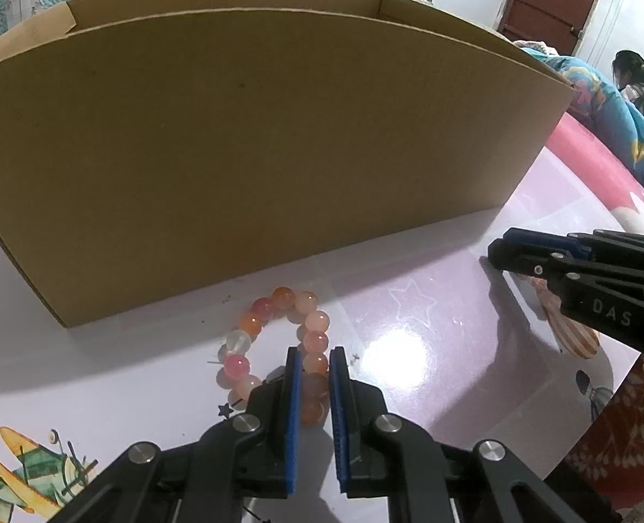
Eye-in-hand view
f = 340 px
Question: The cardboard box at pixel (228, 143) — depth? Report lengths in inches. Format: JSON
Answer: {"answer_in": 3.5}

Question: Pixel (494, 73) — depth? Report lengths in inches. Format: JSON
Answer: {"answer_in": 4.2}

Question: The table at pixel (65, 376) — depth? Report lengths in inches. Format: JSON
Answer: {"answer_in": 3.9}

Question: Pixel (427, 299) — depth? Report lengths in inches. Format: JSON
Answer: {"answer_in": 6.3}

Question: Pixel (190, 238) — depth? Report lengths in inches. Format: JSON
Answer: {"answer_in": 4.4}

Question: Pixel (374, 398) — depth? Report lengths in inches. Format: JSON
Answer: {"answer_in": 3.5}

